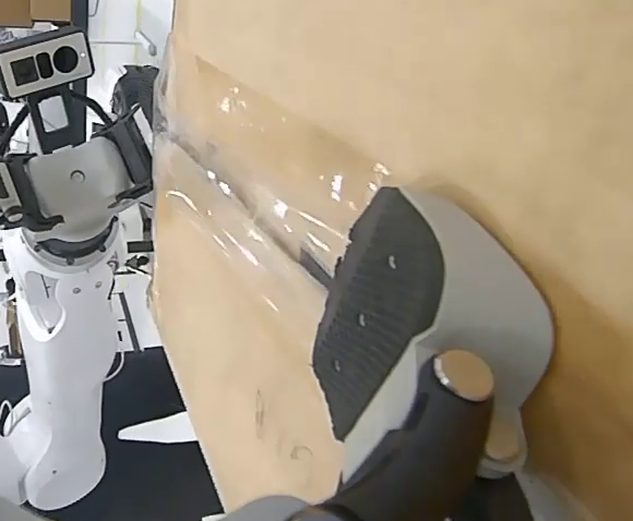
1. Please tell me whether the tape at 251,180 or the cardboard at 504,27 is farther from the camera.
tape
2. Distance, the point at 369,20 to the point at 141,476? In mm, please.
880
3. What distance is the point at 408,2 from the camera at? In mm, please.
114
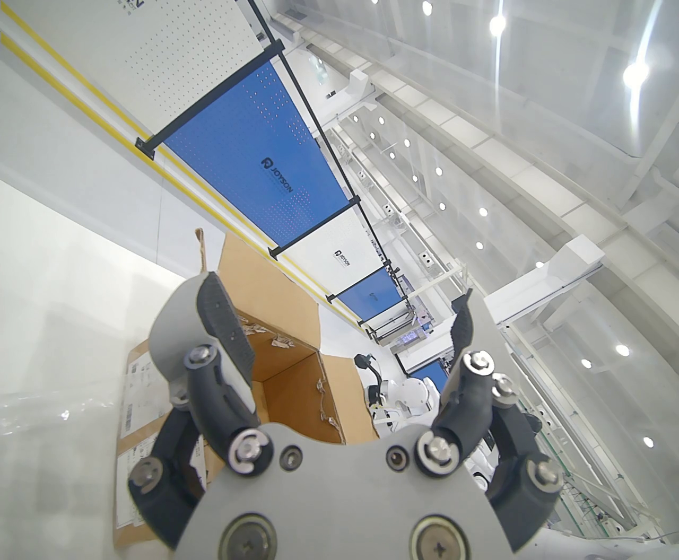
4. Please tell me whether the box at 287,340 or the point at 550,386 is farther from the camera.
point at 550,386
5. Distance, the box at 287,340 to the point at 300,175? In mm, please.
2075
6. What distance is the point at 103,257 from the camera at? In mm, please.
400
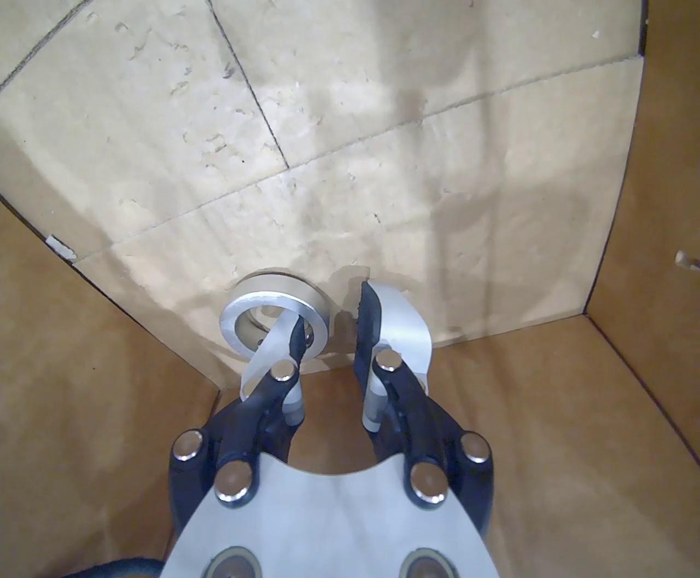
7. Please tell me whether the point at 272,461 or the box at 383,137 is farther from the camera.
box at 383,137
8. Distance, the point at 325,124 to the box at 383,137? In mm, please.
19
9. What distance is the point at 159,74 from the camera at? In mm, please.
71
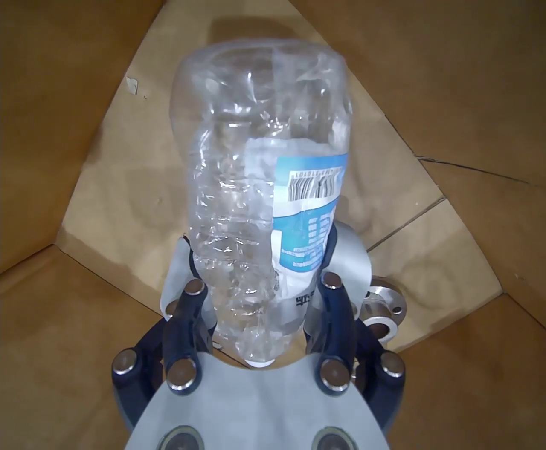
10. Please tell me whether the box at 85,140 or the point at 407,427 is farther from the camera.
point at 407,427
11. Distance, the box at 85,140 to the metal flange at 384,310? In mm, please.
221
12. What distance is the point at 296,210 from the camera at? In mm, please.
75
